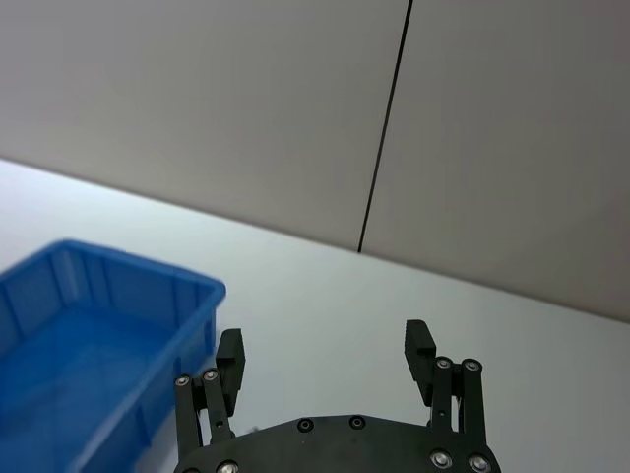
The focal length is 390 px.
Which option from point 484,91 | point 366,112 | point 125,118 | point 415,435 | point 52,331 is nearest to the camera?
point 415,435

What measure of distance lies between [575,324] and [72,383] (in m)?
0.54

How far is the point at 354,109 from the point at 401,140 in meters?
0.07

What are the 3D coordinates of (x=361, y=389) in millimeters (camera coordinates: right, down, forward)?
(44, 138, 350)

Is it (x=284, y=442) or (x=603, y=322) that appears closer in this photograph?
(x=284, y=442)

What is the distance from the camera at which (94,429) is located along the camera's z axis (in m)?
0.29

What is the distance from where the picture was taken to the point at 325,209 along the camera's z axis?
1.777 ft

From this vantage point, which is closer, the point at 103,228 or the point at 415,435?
the point at 415,435

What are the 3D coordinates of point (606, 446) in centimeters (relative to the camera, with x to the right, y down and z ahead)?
(25.0, 17.8, 32.8)

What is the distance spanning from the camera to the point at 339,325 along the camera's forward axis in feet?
1.37

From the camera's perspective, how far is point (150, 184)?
614mm

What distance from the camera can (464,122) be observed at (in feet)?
1.43

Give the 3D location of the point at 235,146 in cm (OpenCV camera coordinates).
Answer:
(-10.7, -12.6, 53.8)

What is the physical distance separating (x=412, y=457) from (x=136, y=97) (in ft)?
1.92

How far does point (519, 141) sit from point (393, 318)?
242 millimetres

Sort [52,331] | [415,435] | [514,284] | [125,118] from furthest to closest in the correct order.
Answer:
[125,118] > [514,284] > [52,331] > [415,435]

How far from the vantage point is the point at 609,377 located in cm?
39.6

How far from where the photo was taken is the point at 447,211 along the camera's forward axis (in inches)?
19.30

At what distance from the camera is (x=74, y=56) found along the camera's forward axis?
0.55 metres

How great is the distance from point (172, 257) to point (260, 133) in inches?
7.81

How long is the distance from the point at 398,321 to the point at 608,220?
0.27 meters

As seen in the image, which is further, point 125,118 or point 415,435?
point 125,118

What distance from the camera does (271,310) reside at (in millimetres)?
427
